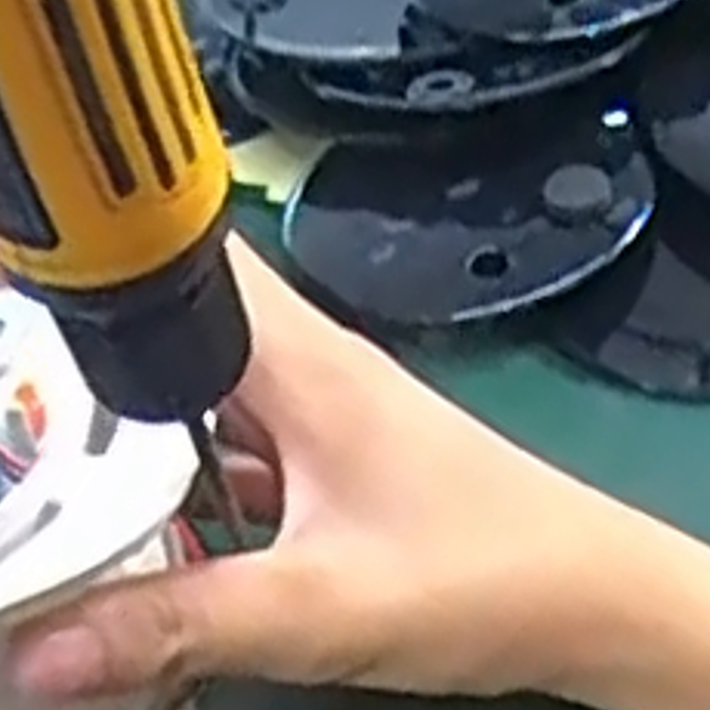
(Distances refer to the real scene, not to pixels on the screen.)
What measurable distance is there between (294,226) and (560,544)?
8.25 inches

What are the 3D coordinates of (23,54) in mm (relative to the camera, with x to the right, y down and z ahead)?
(-37, -33, 203)

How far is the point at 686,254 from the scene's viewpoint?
1.648ft

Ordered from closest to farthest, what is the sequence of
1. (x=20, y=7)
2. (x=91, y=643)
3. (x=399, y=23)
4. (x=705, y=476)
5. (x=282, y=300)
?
(x=20, y=7), (x=91, y=643), (x=282, y=300), (x=705, y=476), (x=399, y=23)

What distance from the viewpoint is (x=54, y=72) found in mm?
206

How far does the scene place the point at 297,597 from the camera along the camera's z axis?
0.320 metres

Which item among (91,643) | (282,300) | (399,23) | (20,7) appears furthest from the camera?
(399,23)

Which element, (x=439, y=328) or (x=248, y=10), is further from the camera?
(x=248, y=10)

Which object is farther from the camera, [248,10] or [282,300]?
[248,10]

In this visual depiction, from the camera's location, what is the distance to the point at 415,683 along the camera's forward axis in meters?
0.335

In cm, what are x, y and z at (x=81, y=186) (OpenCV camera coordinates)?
(-3.3, -2.1, 22.2)

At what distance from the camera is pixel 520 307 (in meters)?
0.460

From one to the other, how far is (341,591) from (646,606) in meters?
0.057

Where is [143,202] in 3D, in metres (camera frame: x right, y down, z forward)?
(-0.026, -0.019, 0.228)

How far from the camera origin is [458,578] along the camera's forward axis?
32.7 centimetres

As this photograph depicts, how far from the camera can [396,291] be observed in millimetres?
473

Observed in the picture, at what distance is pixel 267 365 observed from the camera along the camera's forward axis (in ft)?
1.128

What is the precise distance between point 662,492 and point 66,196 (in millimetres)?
249

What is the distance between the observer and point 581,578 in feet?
1.079

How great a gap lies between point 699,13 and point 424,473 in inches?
9.39

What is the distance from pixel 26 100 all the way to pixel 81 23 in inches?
0.45

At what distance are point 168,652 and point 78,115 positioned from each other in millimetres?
124
